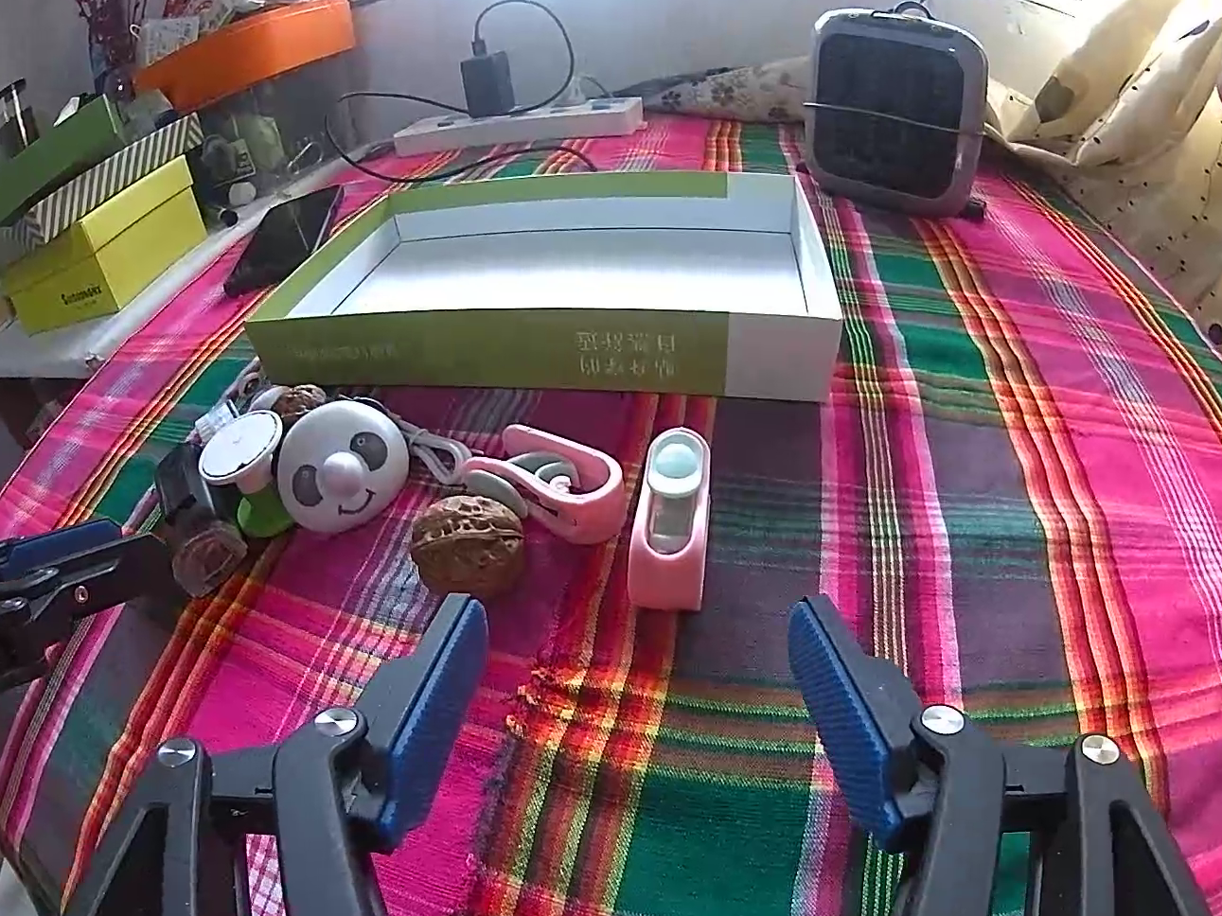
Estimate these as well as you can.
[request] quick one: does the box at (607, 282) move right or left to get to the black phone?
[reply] left
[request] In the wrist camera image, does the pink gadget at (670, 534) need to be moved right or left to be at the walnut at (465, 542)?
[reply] left
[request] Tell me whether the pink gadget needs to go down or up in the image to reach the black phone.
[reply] up
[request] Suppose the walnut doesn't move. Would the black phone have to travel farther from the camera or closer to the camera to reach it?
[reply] closer
